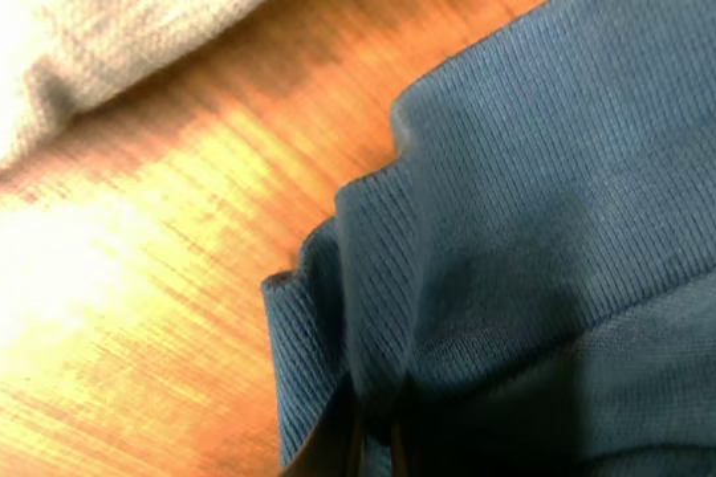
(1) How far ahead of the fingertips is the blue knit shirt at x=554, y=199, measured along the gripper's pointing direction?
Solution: Around 2.2 centimetres
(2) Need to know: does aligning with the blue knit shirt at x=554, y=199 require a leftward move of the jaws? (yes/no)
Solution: No
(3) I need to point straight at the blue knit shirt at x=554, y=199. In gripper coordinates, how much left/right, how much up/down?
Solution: 4.1 centimetres to the right; 3.7 centimetres up
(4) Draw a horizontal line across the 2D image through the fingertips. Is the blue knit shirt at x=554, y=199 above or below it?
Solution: Above
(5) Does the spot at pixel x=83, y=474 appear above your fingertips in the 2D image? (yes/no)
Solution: No
